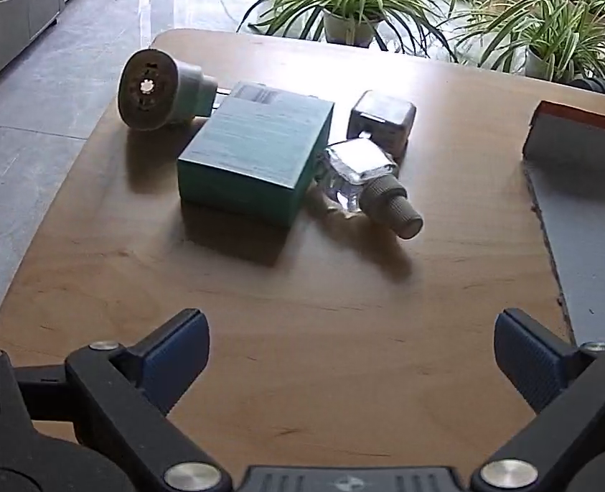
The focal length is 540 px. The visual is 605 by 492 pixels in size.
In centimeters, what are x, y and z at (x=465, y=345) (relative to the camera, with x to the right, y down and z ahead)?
(7.9, 5.0, 25.4)

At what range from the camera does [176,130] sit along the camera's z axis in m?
0.349

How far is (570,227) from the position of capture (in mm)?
318

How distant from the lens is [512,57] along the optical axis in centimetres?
113.7

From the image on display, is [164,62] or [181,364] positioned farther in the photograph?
[164,62]

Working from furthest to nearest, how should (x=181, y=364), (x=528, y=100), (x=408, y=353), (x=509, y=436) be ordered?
1. (x=528, y=100)
2. (x=408, y=353)
3. (x=509, y=436)
4. (x=181, y=364)

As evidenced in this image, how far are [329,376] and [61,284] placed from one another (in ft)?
0.458

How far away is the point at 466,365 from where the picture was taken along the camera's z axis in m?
0.246

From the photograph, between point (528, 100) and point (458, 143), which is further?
point (528, 100)

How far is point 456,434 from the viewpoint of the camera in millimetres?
220

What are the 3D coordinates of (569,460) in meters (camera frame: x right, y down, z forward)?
(0.035, 0.030, 0.063)

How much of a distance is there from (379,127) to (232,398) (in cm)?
19.7

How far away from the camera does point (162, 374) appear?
0.369ft

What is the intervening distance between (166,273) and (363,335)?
0.103 meters

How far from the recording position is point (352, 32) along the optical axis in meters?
1.130

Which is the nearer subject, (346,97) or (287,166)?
(287,166)

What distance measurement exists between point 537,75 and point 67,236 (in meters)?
1.130

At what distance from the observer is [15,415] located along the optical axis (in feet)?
0.238

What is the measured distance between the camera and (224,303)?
0.848 feet

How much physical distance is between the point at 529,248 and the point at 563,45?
0.911m

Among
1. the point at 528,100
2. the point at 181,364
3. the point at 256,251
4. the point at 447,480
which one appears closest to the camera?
the point at 447,480

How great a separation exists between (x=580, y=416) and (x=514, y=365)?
0.183ft

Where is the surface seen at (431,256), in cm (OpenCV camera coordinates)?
(7.2, 0.6, 29.4)
